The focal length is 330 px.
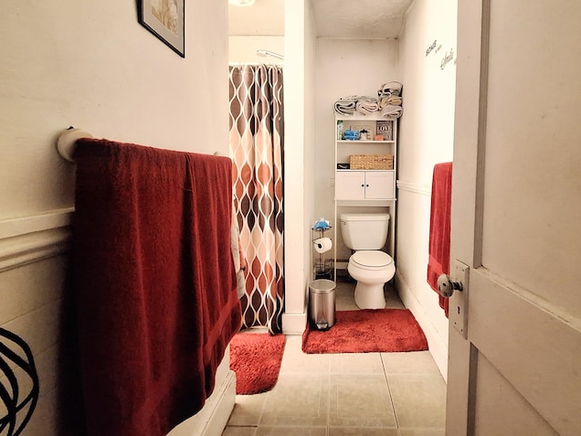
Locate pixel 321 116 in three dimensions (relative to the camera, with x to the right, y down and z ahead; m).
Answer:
(0.33, -1.08, 3.51)

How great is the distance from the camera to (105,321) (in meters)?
0.55

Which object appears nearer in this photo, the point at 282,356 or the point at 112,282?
the point at 112,282

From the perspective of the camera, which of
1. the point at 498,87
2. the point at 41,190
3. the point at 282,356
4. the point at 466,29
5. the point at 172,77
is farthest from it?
the point at 282,356

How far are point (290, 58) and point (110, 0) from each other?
1.73 metres

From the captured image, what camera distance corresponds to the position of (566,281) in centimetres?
49

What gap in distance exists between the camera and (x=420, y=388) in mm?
1800

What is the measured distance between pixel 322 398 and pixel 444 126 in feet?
5.43

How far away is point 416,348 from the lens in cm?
217

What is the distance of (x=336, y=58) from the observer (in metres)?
3.46

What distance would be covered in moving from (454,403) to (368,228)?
246 cm

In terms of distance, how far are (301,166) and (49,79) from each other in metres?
1.86

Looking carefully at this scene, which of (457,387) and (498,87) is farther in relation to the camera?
(457,387)

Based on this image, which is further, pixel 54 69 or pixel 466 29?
pixel 466 29

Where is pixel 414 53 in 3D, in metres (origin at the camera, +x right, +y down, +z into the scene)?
(1.01, -1.35, 2.69)

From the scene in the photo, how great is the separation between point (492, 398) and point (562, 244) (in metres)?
0.38

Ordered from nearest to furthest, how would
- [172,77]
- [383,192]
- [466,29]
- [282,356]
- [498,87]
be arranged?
[498,87] → [466,29] → [172,77] → [282,356] → [383,192]

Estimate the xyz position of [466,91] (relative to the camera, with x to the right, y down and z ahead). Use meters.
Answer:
(0.41, -0.29, 0.77)

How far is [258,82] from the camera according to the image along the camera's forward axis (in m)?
2.31

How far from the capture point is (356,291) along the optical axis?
2.93m

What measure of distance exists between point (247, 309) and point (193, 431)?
1241 millimetres

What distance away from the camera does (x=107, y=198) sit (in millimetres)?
557

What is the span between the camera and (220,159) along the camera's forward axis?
1139mm
